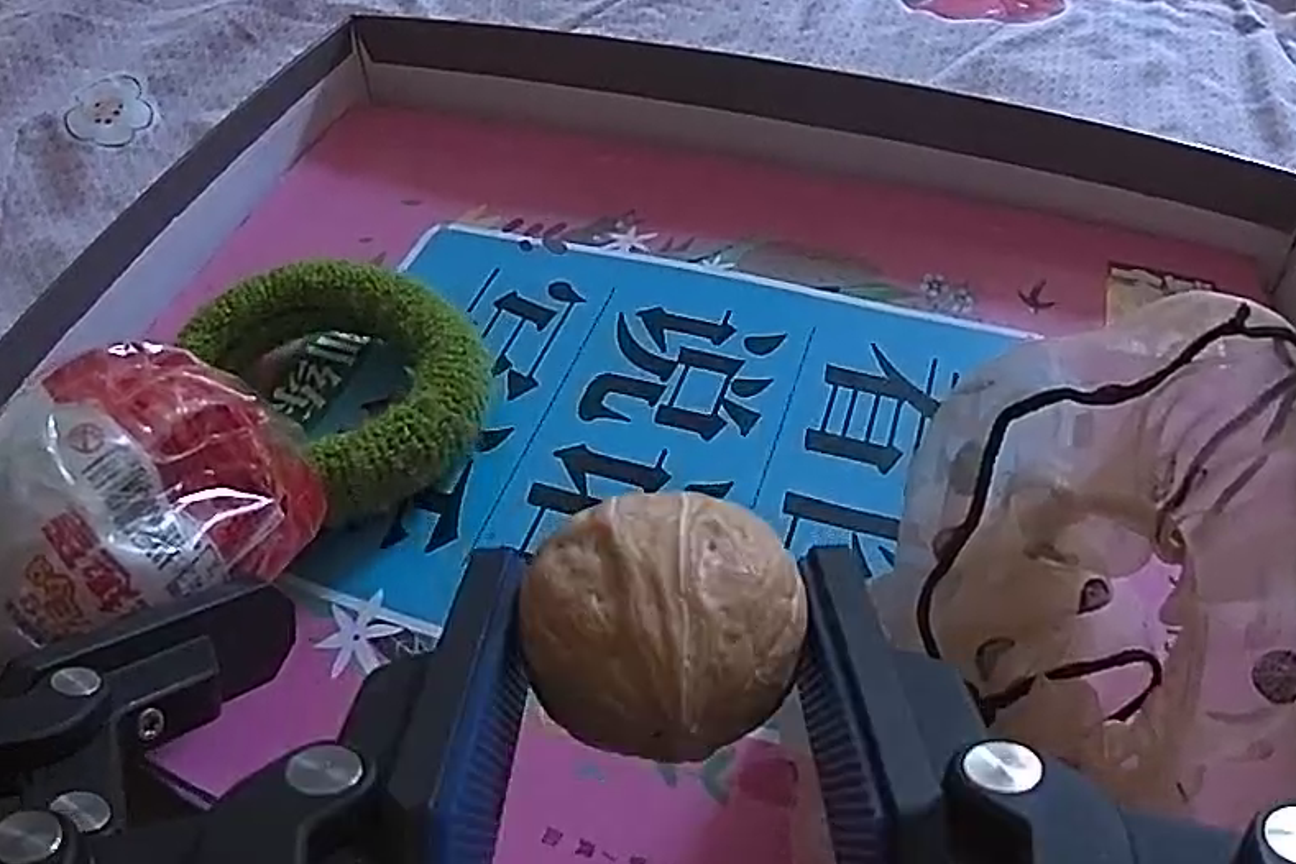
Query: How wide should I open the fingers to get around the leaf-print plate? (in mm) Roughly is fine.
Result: This image doesn't seem to have a leaf-print plate in it.
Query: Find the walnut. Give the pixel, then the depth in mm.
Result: [662, 625], 100 mm
